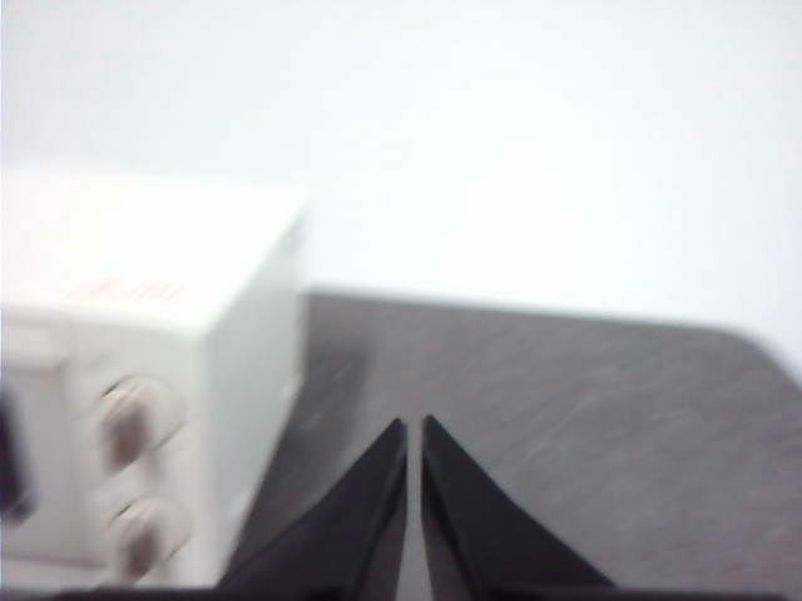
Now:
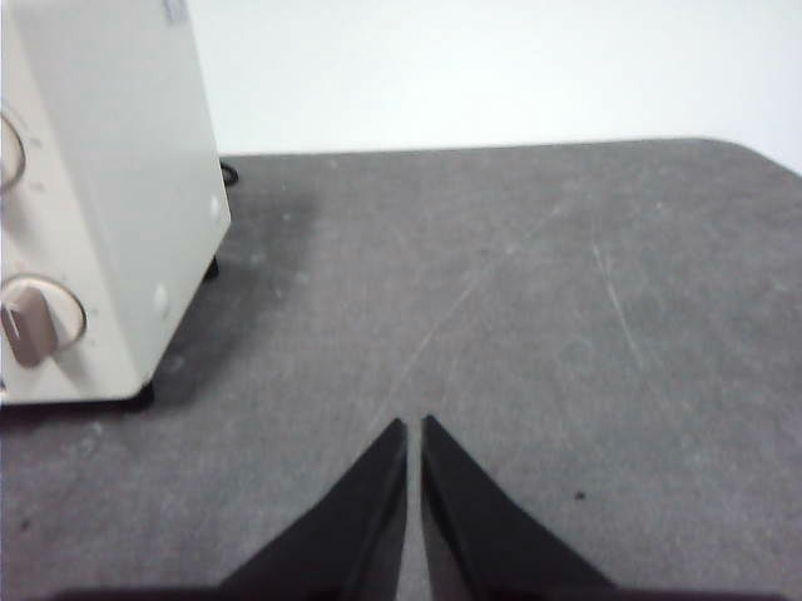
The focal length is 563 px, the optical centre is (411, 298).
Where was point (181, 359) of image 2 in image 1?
[241, 541]
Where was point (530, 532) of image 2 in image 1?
on the gripper
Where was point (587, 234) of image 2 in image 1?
[613, 438]
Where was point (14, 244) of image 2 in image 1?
[145, 484]
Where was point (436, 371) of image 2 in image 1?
hidden
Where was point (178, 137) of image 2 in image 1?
[274, 350]
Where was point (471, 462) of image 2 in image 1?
on the gripper
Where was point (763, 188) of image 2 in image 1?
[782, 402]
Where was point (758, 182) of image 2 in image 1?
[778, 393]
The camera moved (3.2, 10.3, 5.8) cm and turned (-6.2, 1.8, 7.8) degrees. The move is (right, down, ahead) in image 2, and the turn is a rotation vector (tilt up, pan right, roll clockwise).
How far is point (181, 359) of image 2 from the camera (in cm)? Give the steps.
In image 1: (241, 541)
Lens distortion: small
With the camera's turn undone = (241, 541) rotated by (6.2, -1.8, -7.8) degrees = (259, 495)
Parallax in y = 495 - 359 = 136 px
Pixels from centre = 495 - 298 = 197 px
Depth = (focal length * move down - pixels from centre * move ahead) / parallax = (563 * 10.3 - 197 * 5.8) / 136 = (5798.9 - 1142.6) / 136 = 4656.3 / 136 = 34.2 cm
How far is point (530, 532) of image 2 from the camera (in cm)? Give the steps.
In image 1: it moves with the camera, so can't triangulate
Depth ~ 7.6 cm
